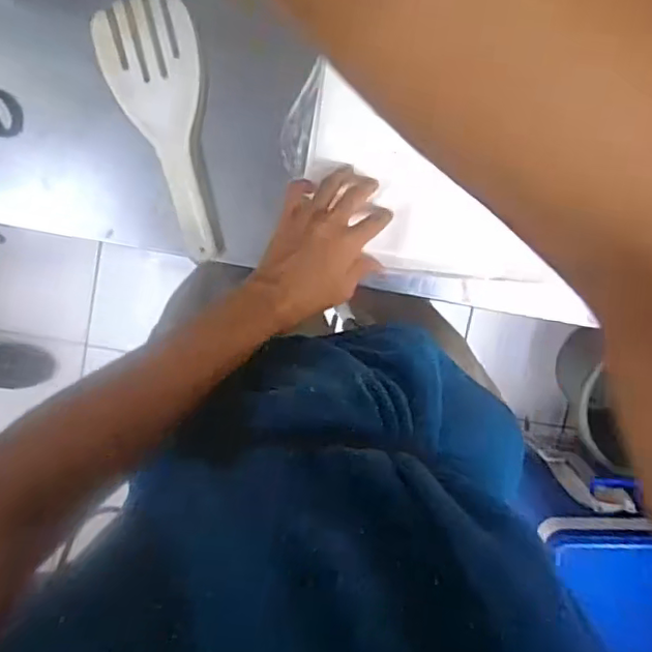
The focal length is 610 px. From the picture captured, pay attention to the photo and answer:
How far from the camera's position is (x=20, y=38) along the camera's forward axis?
59.4 cm

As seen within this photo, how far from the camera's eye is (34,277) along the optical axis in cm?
155.3

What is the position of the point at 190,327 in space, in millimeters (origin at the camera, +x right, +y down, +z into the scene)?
(-105, -3, 498)

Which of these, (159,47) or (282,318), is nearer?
(282,318)

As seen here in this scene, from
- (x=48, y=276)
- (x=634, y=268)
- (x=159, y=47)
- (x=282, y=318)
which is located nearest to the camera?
(x=634, y=268)

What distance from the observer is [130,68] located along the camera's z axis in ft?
1.93

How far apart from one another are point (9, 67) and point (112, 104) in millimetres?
106

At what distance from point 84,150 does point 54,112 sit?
0.153ft

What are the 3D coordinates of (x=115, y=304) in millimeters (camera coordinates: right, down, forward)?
(-518, -66, 1580)

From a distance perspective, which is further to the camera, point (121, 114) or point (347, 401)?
point (121, 114)

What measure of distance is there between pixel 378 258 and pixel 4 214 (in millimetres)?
379

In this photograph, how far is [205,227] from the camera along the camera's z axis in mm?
617

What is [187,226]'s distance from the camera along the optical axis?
612 mm

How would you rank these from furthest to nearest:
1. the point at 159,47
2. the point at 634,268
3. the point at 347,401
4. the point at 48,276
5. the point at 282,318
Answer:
the point at 48,276 → the point at 159,47 → the point at 282,318 → the point at 347,401 → the point at 634,268

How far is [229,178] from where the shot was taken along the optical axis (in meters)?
0.61

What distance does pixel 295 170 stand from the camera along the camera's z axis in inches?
23.80

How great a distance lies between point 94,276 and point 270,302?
1.16 meters

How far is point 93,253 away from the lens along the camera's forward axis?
1.54m

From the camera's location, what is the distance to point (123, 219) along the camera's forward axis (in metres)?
0.63

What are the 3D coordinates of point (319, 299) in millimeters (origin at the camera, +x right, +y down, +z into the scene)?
(-4, -27, 542)

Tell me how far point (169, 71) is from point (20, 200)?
0.20m

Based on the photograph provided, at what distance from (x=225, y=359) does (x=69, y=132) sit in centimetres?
31.3

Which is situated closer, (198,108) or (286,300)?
(286,300)
